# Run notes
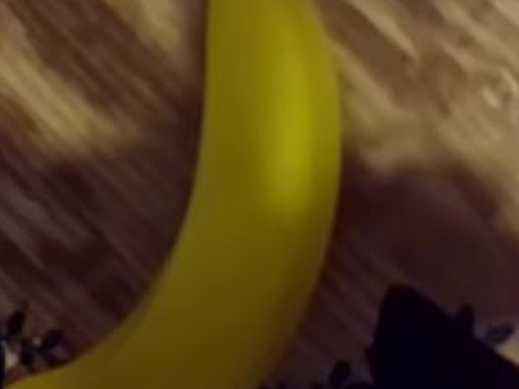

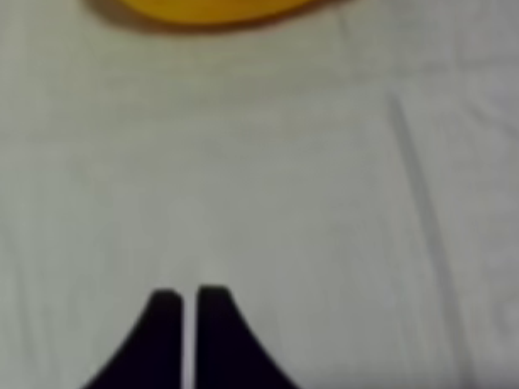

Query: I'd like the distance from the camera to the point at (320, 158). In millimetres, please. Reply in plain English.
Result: Maybe 292 mm.
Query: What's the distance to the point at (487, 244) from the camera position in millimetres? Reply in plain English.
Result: That's 274 mm.
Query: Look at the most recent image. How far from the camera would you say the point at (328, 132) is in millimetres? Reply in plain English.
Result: Estimated at 297 mm.
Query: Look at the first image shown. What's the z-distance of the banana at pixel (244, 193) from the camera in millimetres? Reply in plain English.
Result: The banana at pixel (244, 193) sits about 121 mm away.
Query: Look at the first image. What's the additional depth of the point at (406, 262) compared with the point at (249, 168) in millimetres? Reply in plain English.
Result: Roughly 33 mm farther from the camera.
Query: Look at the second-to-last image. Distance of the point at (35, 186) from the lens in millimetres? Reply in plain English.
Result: The depth is 159 mm.
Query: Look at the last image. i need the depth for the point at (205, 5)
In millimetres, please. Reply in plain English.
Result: Roughly 297 mm from the viewpoint.
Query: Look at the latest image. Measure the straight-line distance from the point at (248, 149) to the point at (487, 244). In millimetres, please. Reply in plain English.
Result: approx 115 mm
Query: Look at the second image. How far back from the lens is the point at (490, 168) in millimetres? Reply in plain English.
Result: Roughly 289 mm from the viewpoint.
